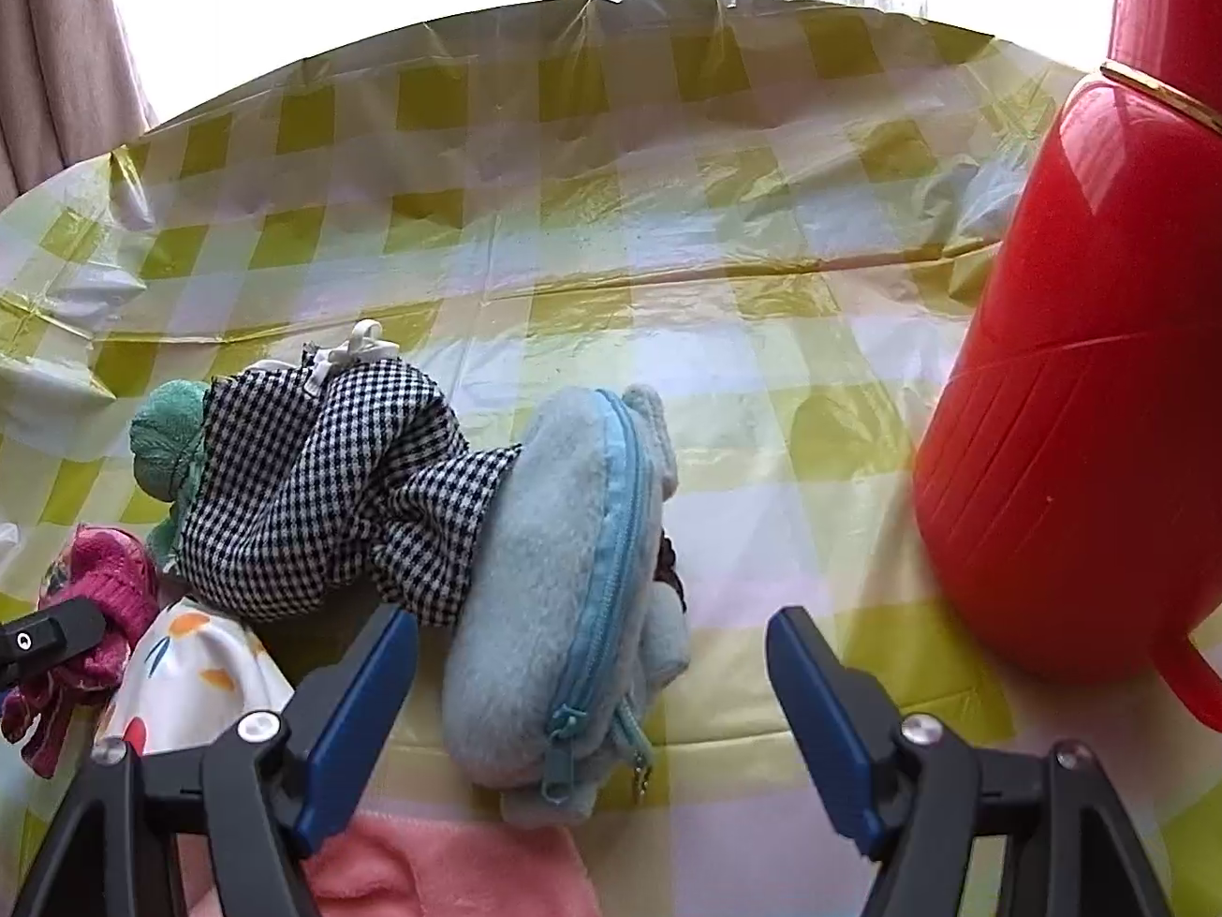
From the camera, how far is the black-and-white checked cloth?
0.153 m
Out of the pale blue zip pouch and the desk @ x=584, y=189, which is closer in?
the pale blue zip pouch
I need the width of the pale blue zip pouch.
0.056 m
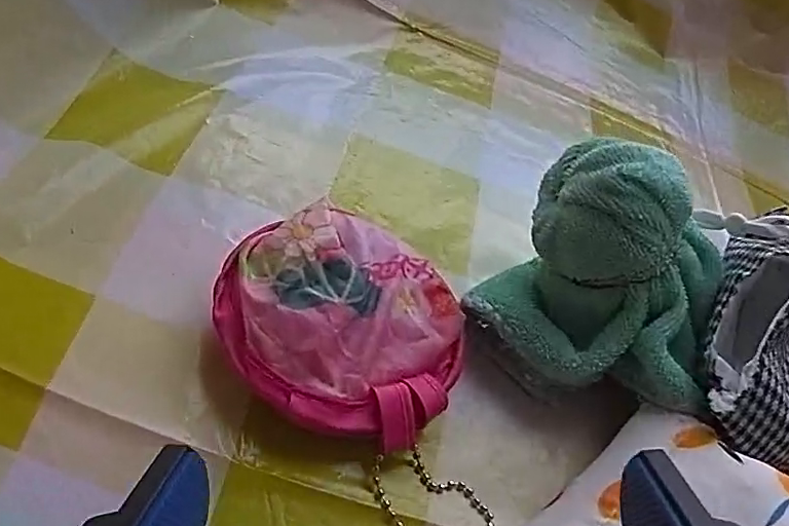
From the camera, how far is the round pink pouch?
0.173 m
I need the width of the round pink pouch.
0.075 m
